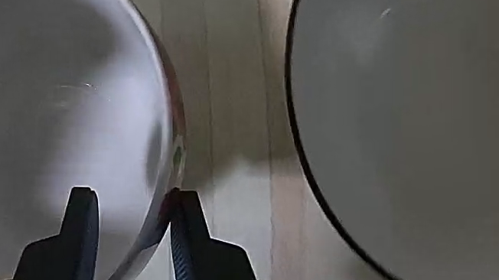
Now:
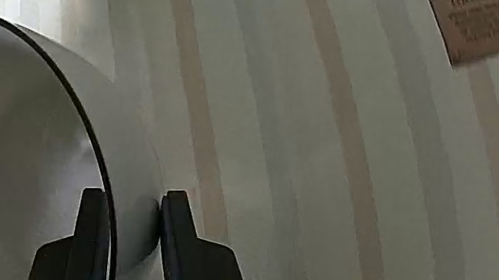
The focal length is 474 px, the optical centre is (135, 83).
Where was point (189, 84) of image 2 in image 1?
out of view
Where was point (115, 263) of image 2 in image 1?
on the gripper
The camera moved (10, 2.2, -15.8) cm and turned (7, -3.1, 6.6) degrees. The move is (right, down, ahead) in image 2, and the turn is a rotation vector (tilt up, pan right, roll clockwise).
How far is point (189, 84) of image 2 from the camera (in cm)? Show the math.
Same point in image 1: out of view, so can't triangulate
Estimated depth: about 26.7 cm
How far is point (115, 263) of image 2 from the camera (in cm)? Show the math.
Same point in image 1: it moves with the camera, so can't triangulate
Estimated depth: about 9.1 cm
